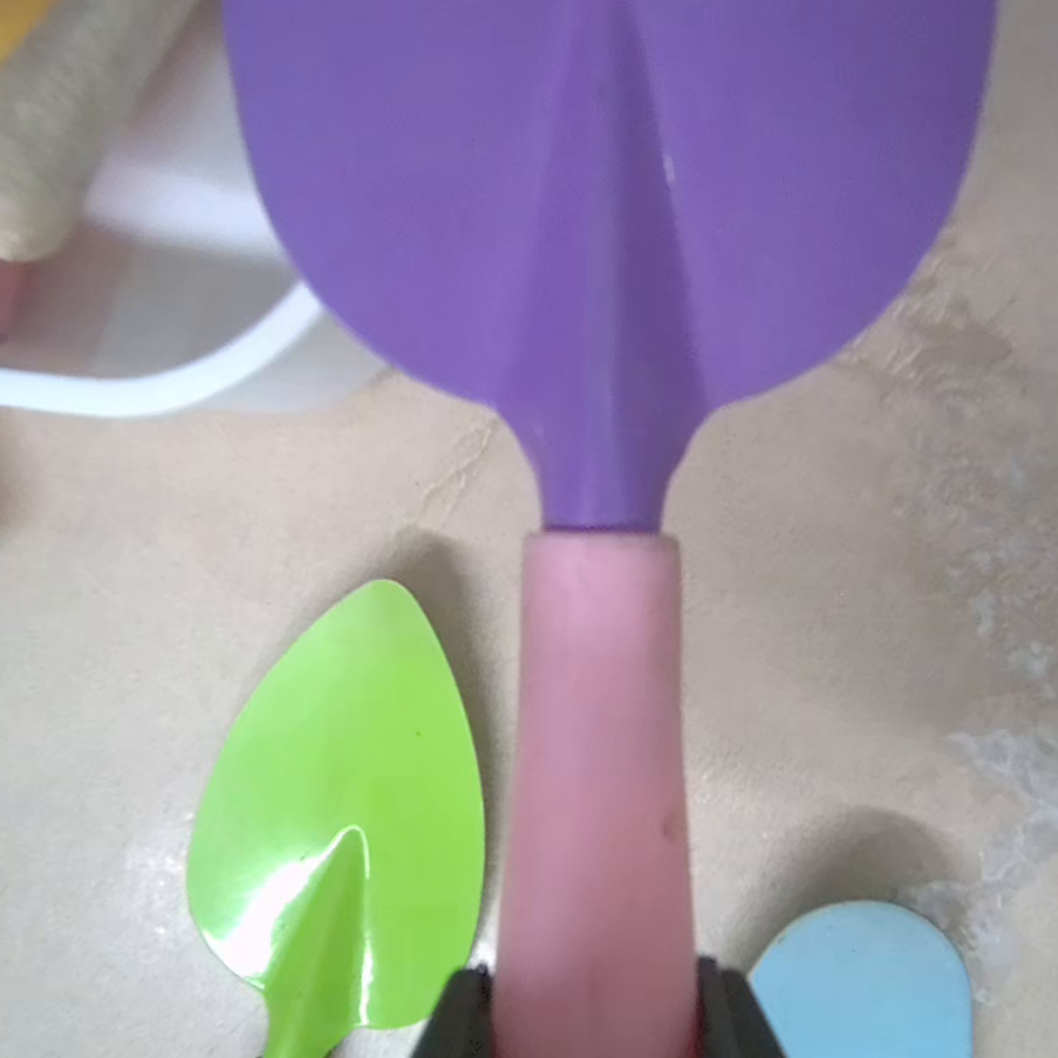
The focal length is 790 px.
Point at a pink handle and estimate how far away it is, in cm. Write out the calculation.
Location: (596, 908)
Edges: (501, 905), (690, 910)
Size in pixels = sqrt((690 - 501)**2 + (910 - 905)**2) = 189 px
Real size ~ 1.8 cm
Depth = focal length * real size / size in pixels = 790 * 1.8 / 189 = 7.5 cm
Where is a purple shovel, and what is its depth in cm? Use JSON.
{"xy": [612, 107], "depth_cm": 7.8}
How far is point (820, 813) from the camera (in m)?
0.19
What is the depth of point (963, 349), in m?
0.19
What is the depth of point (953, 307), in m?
0.19
